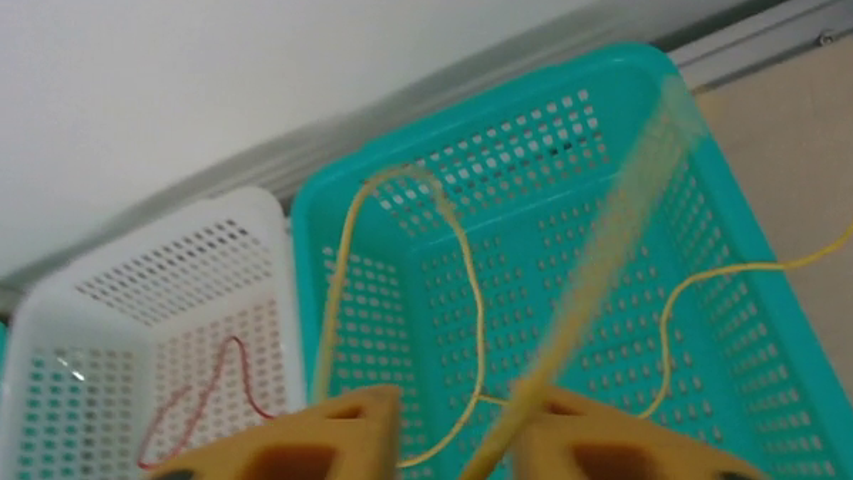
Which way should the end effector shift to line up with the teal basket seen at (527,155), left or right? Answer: Right, judging by the image.
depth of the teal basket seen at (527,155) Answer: Estimated at 39.6 centimeters.
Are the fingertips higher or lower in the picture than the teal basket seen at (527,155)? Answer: The fingertips are lower in the picture.
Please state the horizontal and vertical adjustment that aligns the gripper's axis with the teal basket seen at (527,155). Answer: Go 4.8 centimeters to the right and 7.4 centimeters down.
